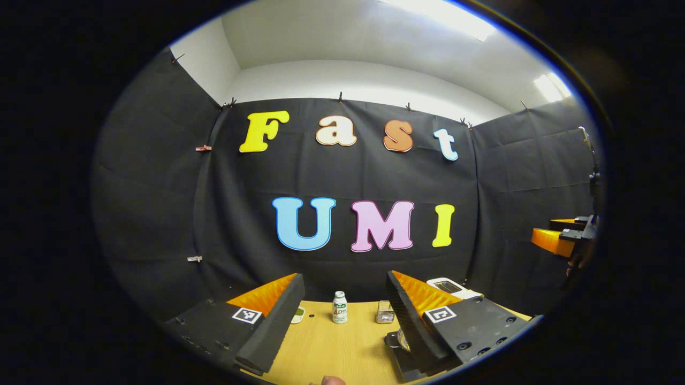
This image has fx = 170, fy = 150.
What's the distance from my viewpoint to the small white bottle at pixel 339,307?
Estimated at 54.3 cm.
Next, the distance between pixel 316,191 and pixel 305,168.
Roughly 16.2 cm.
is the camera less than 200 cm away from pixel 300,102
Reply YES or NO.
YES
